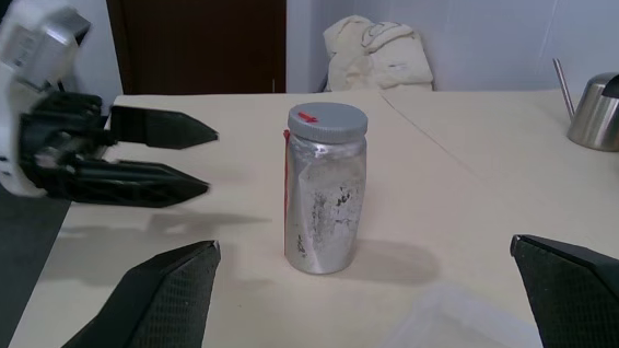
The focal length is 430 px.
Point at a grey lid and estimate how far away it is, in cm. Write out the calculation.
Pixel: (322, 122)
Endpoints: (288, 122), (366, 122)
Size in pixels = 366 - 288 = 78 px
True size ≈ 4.8 cm
Depth = focal length × true size / size in pixels = 430 × 4.8 / 78 = 26.5 cm
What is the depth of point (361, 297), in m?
0.290
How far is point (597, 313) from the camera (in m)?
0.071
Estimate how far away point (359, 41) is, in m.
1.380
